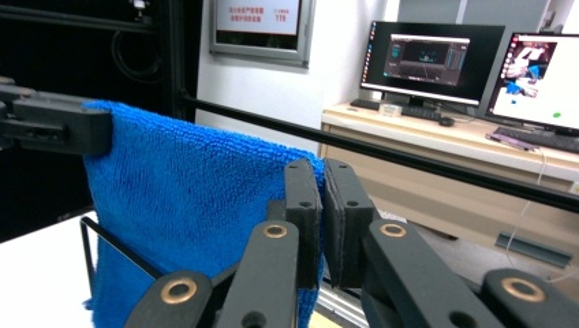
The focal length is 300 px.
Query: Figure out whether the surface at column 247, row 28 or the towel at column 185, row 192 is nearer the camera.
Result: The towel at column 185, row 192
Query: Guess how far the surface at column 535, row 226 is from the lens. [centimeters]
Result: 107.0 cm
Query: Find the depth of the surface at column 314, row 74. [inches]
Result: 54.2 in
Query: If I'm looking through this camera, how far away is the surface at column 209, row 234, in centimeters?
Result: 17.1 cm
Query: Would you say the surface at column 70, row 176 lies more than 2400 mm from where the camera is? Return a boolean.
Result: False
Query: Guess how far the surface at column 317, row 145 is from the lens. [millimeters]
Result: 1455 mm
